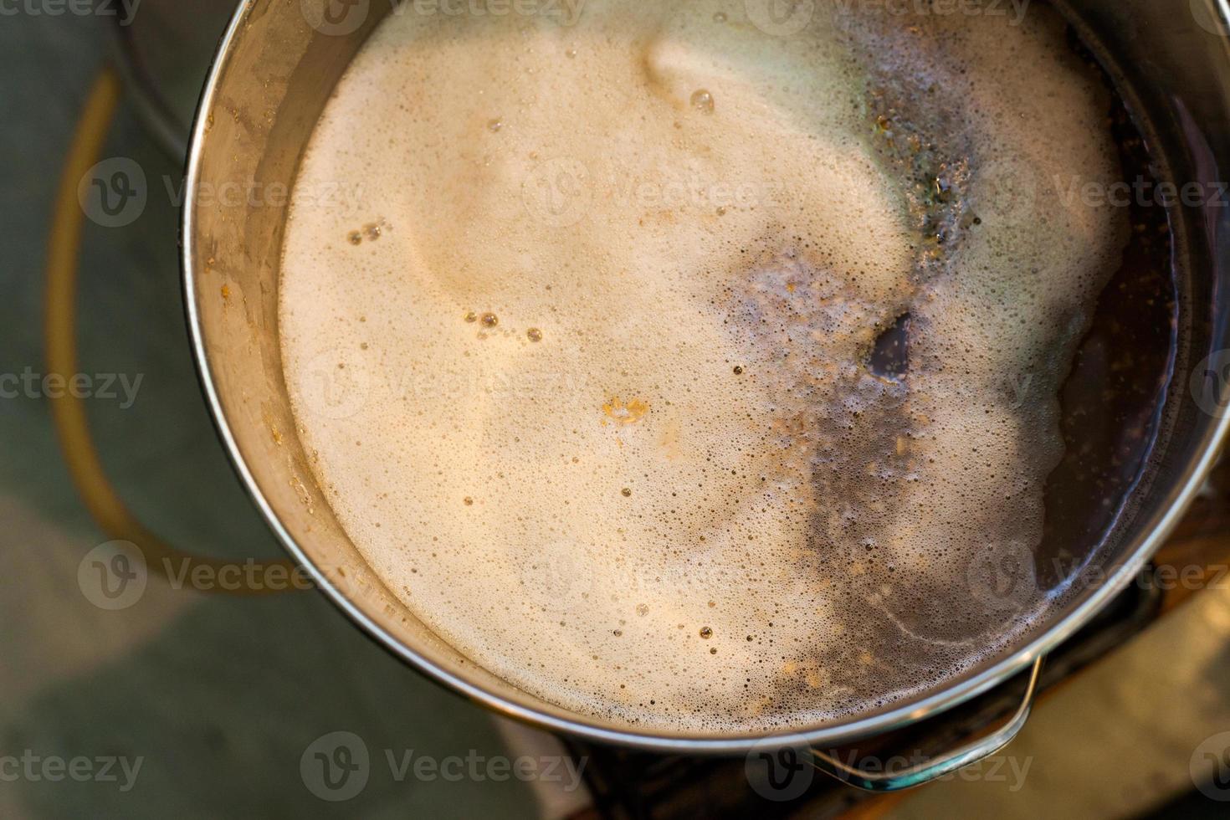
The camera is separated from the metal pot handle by 47.7 cm.
